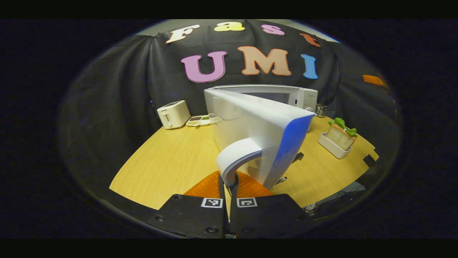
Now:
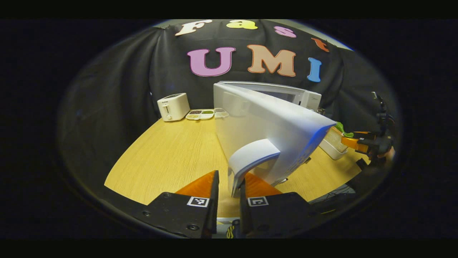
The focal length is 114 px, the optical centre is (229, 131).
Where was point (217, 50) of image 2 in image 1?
[209, 55]
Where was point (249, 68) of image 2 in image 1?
[243, 71]
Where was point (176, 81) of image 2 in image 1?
[174, 88]
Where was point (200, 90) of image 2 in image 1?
[199, 97]
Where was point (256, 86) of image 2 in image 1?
[247, 88]
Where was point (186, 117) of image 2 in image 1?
[186, 124]
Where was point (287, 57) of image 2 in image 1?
[279, 55]
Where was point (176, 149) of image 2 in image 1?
[175, 155]
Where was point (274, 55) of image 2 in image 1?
[266, 55]
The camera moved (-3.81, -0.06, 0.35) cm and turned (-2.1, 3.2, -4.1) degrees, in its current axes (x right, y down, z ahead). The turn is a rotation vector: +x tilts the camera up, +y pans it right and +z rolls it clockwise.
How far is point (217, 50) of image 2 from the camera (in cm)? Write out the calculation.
In image 1: (209, 55)
Lens distortion: too large to triangulate
Depth ≈ 53.7 cm
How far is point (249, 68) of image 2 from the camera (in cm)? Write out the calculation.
In image 1: (243, 71)
Lens distortion: too large to triangulate
Depth ≈ 61.0 cm
